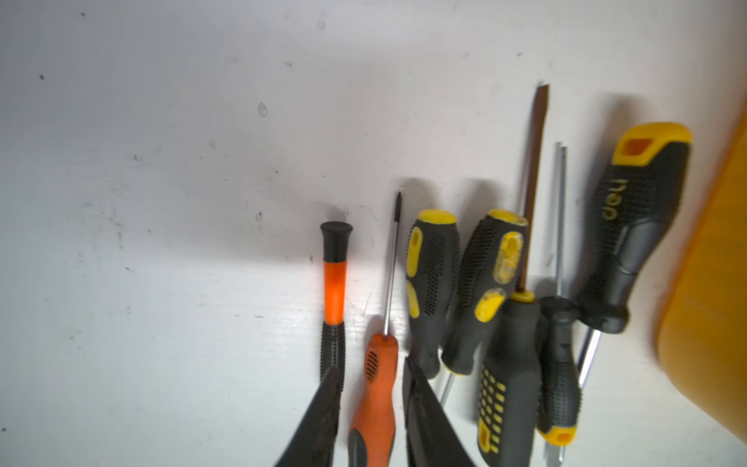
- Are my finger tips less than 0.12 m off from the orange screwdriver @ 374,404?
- Yes
